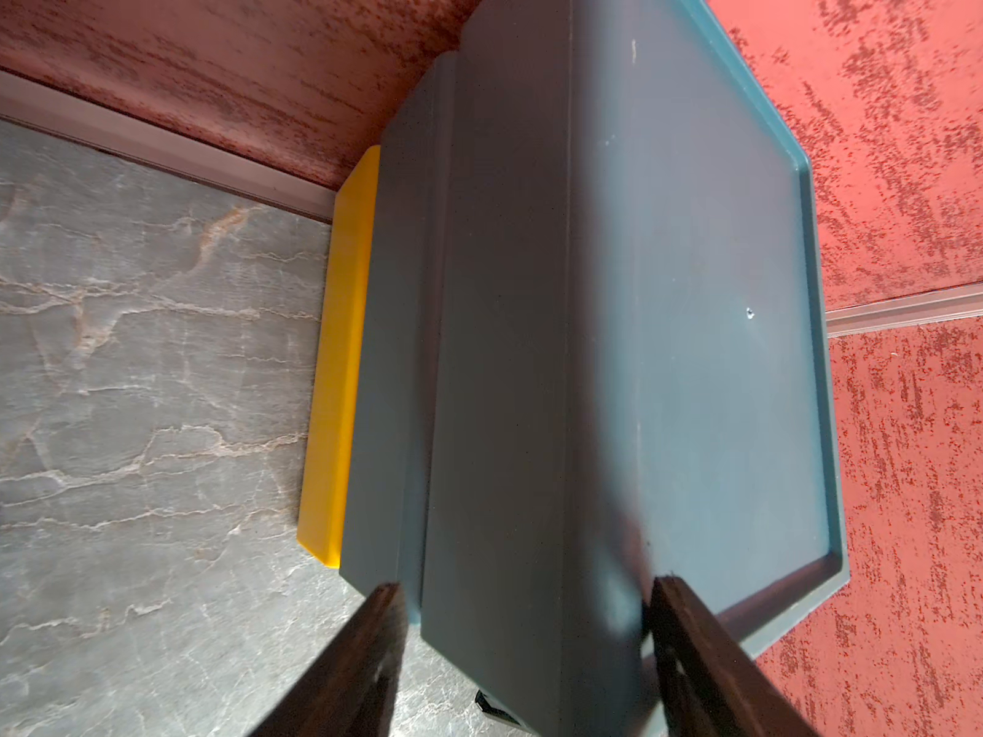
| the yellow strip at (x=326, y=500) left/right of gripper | Left |
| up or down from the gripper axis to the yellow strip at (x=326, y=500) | Down |
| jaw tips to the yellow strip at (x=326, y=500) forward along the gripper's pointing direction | 0.089 meters |
